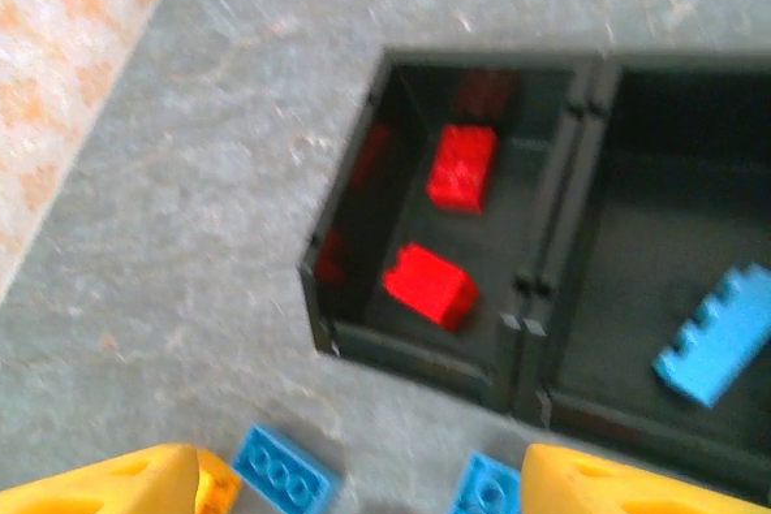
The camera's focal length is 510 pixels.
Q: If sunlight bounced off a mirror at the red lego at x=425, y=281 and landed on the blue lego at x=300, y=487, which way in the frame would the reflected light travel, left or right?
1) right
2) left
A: 2) left
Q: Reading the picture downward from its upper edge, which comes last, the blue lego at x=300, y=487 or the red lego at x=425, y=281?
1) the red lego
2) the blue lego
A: 2) the blue lego
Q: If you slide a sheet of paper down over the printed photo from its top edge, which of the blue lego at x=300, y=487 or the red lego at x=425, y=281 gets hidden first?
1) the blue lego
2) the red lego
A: 2) the red lego
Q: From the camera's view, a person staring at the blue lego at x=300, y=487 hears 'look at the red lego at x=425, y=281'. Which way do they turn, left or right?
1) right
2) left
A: 1) right
